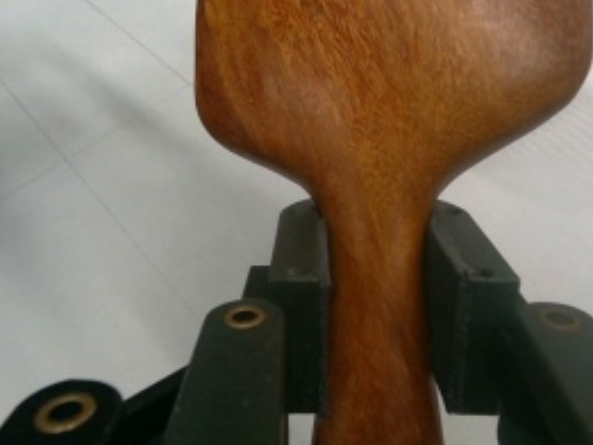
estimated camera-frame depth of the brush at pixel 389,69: 8 cm
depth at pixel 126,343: 23 cm
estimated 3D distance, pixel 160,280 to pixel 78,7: 29 cm
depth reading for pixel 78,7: 41 cm
